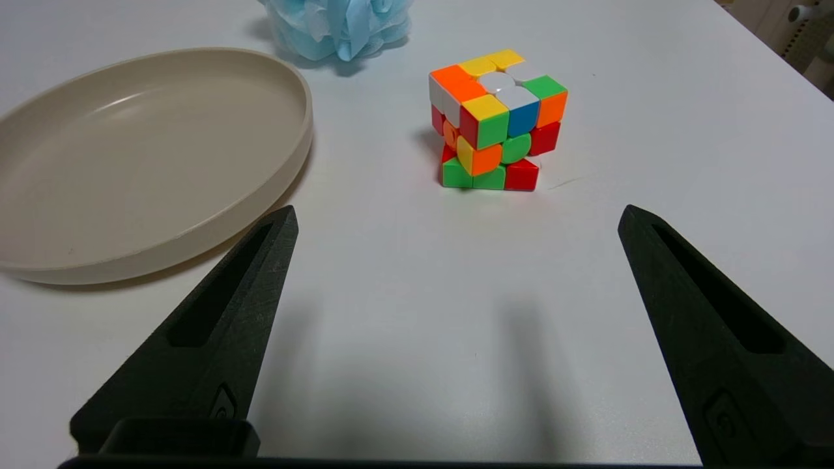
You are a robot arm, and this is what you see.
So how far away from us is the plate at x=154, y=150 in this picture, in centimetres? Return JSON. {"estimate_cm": 29.3}
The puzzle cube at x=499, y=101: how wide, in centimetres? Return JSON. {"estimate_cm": 7.6}
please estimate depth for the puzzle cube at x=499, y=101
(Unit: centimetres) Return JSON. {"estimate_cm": 22.2}
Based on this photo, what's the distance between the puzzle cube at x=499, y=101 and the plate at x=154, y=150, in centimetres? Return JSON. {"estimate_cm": 23.7}
